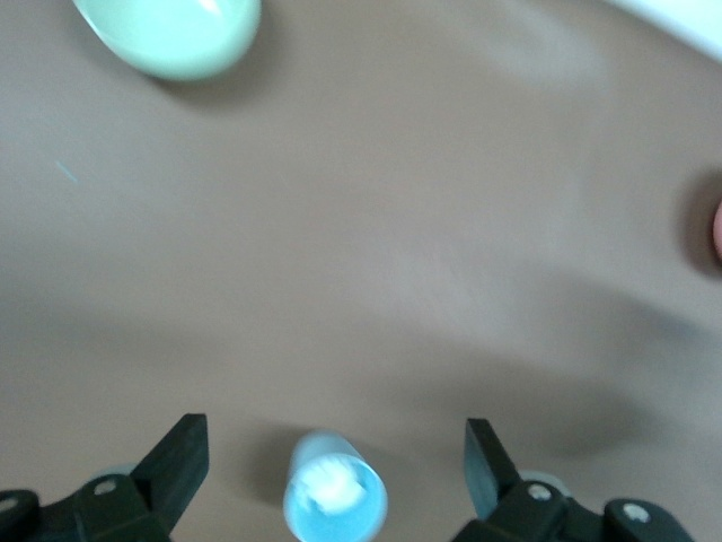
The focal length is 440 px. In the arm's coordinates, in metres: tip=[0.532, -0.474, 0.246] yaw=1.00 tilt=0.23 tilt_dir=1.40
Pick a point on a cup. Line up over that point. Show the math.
Cup: at (324, 471)
Spot straight below the gripper: (296, 343)
Gap right in the picture ≈ 0.014 m
Gap up in the picture ≈ -0.086 m
Picture right, in the arm's axes = (cos(yaw), sin(yaw)) = (cos(1.00), sin(1.00)) = (0.540, 0.841)
Picture up, in the arm's axes = (-sin(yaw), cos(yaw)) = (-0.841, 0.540)
Move = gap right × picture right + gap up × picture up = 0.014 × (0.540, 0.841) + (-0.086) × (-0.841, 0.540) = (0.080, -0.035) m
Goal = tip + move = (0.532, -0.474) + (0.080, -0.035) = (0.612, -0.509) m
Distance to move = √(0.080² + (-0.035)²) = 0.087 m
Lined up to begin with (within 0.02 m)? 0.087 ≥ 0.02, so no
